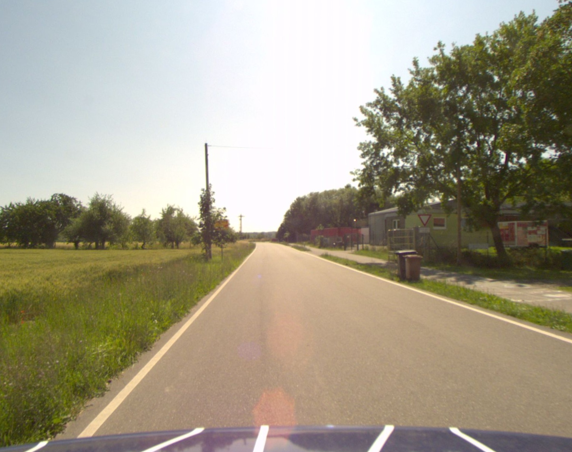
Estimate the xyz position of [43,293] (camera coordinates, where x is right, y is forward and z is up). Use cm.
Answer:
(-508, 734, -141)

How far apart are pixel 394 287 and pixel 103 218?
4968cm

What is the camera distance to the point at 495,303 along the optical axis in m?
8.62

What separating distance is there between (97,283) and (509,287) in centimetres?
1222

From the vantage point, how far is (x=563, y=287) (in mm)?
11783

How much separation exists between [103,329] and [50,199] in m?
72.1

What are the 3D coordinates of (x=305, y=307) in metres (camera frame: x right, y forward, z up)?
(0.44, 8.84, -1.97)

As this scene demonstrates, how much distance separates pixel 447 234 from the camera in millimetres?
34926

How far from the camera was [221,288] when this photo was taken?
12479 millimetres

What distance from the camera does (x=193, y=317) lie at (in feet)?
26.1

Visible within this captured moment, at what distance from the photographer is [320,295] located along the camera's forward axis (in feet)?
35.3

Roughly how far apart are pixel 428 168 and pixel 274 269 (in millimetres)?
11855

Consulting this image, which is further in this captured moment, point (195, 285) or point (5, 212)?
point (5, 212)

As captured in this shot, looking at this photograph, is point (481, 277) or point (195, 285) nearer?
point (195, 285)

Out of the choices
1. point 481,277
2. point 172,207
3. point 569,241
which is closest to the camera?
point 481,277

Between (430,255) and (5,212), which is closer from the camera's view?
(430,255)

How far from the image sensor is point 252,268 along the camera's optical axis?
20277 mm

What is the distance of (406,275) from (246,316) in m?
6.70

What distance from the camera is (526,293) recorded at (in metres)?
10.6

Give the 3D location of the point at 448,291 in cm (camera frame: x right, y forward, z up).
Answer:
(457, 1068, -187)

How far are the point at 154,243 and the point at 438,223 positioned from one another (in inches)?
1784

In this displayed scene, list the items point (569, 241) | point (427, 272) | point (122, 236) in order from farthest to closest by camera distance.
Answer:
point (122, 236), point (569, 241), point (427, 272)

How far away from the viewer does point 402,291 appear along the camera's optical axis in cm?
1107
